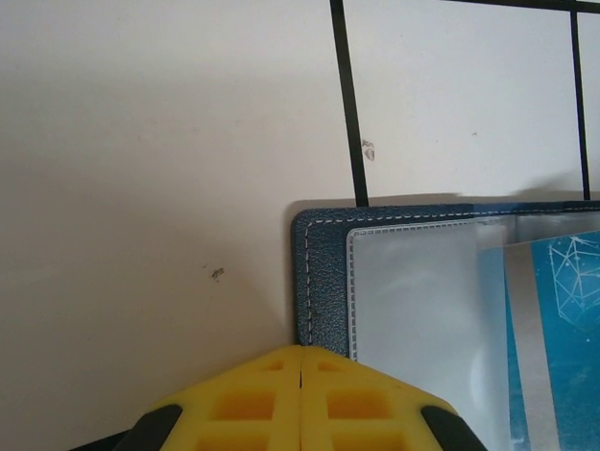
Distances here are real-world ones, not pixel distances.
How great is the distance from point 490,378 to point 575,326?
2.9cm

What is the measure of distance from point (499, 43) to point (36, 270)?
0.144 m

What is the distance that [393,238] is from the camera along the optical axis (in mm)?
102

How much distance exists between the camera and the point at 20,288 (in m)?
0.072

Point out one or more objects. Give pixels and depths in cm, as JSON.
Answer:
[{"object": "teal insert", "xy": [566, 311], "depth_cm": 11.0}]

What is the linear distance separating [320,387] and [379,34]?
3.59 inches

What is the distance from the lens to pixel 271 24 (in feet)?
0.301

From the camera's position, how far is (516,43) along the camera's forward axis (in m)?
0.126

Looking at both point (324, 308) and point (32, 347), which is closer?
point (32, 347)

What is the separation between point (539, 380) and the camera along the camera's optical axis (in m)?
0.109

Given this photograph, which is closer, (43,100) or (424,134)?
(43,100)

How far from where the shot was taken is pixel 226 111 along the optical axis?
8.8cm

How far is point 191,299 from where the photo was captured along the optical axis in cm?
8.6

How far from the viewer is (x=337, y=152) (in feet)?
0.328

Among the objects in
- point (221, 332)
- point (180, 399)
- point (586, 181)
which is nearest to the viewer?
point (180, 399)

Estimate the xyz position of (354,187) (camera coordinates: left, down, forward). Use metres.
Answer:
(-0.015, -0.010, 0.102)

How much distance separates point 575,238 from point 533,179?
29 millimetres

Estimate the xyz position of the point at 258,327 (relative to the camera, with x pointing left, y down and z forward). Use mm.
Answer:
(10, 25, 92)
